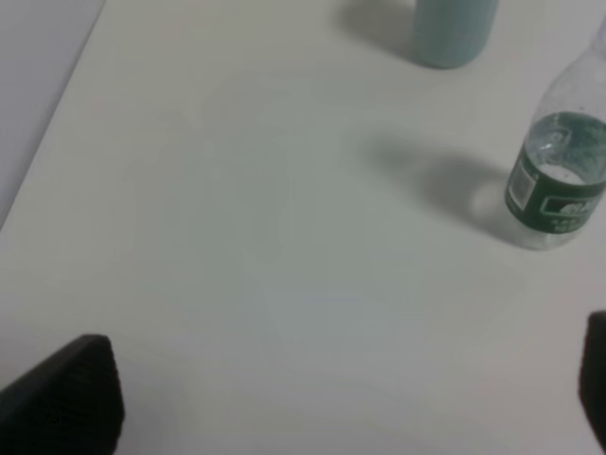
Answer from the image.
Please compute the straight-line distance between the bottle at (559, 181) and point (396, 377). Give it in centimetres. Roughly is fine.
15
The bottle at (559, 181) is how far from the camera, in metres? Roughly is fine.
0.33
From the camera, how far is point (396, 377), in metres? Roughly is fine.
0.36
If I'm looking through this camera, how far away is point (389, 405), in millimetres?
348
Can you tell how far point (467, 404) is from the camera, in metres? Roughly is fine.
0.35
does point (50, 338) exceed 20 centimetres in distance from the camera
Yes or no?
yes
